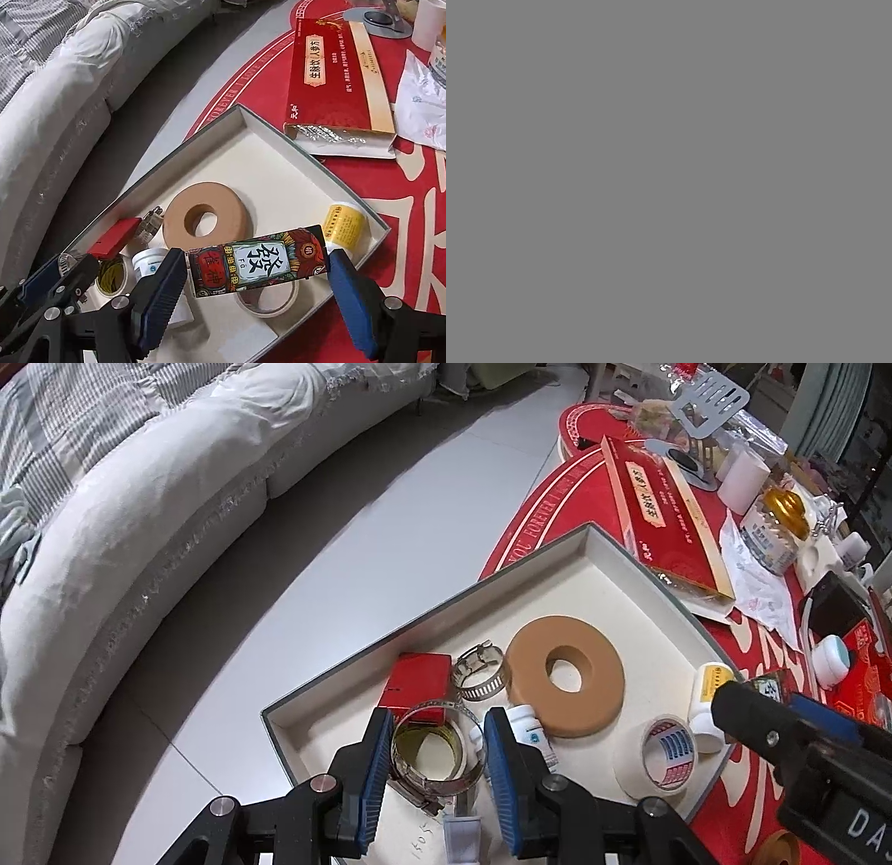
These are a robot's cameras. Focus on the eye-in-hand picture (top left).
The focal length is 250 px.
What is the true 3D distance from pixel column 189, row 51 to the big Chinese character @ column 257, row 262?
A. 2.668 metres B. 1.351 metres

B

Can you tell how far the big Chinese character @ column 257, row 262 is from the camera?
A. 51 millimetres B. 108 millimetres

B

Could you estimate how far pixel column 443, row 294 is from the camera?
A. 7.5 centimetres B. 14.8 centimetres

B

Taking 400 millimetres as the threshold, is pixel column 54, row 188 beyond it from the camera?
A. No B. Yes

B

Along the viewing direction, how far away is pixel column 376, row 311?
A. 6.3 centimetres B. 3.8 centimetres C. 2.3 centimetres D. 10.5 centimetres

A

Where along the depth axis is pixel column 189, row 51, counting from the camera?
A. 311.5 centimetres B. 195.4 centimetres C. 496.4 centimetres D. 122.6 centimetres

D

